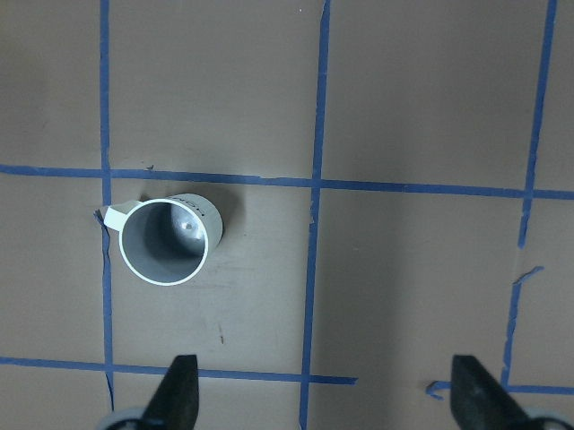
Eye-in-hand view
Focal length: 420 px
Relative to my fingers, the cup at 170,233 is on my left.
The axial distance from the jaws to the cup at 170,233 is 32.5 centimeters.
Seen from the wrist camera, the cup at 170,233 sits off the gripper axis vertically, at 0.1 centimeters up.
